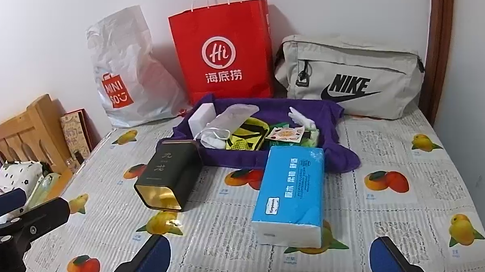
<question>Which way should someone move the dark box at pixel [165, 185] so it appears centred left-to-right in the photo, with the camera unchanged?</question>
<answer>right</answer>
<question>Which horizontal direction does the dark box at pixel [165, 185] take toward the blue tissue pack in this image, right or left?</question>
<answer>right</answer>
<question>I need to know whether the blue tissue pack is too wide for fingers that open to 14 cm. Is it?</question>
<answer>no</answer>
